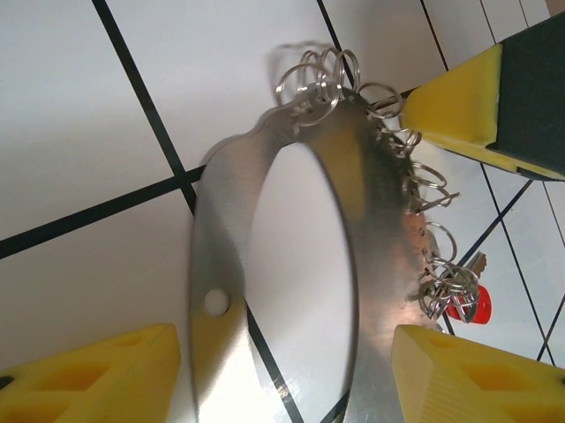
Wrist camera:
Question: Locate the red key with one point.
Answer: [482, 306]

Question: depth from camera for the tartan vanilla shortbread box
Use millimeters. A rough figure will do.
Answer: I can't see the tartan vanilla shortbread box here.

